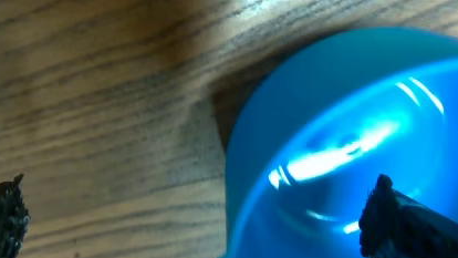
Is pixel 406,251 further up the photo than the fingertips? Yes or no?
no
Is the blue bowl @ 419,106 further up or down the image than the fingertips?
up
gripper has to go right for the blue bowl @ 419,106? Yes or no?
yes
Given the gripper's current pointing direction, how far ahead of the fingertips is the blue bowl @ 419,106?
23 mm
